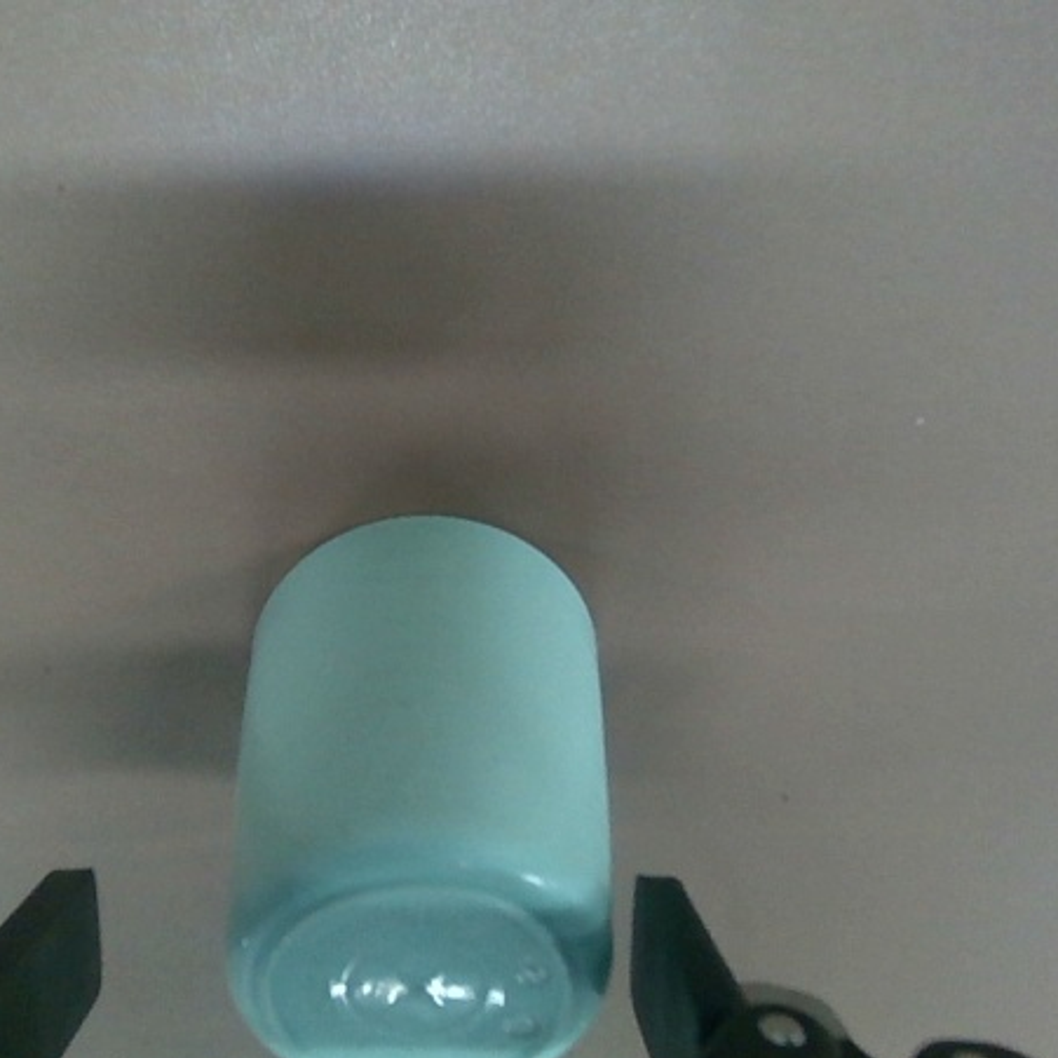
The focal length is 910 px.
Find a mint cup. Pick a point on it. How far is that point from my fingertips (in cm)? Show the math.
Where the fingertips would meet: at (375, 897), depth ≈ 16.4 cm
Mint cup: at (421, 960), depth ≈ 12.3 cm
Forward = object depth - fingertip depth = 12.3 - 16.4 = -4.1 cm
Right of the fingertips ≈ 0.9 cm
Down from the fingertips ≈ -0.6 cm
Total distance = √(forward² + right² + down²) = √((-4.1)² + 0.9² + (-0.6)²) = 4.2 cm
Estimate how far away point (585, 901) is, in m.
0.124
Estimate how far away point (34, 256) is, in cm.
15.8
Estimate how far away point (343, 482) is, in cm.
17.9
